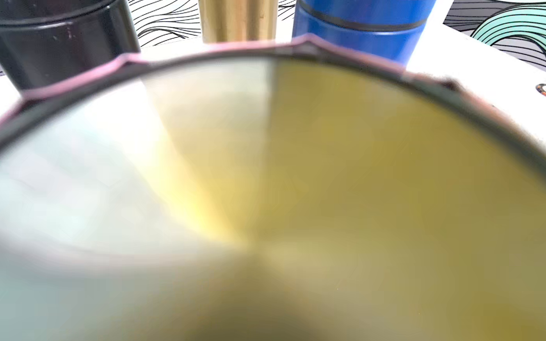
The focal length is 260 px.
The scene depth at the point at <474, 70> is 19.3 inches.
Judging by eye, the point at <52, 0> is 3.7 inches from the camera.
Comparing the point at <381, 6> with the point at <518, 88>, the object at greater depth is the point at <518, 88>.
The point at <0, 2> lies at a distance from the point at <52, 0> of about 0.7 inches.
Going straight from the point at <474, 70> to the point at <476, 13> covers 8.5 inches.
The distance from the point at <381, 6> to the point at <545, 129> is 17.5 inches.
The camera sees the point at <0, 2> at a depth of 3.5 inches.
Between the point at <545, 129> and the point at <476, 13>, the object deeper in the scene is the point at <476, 13>.
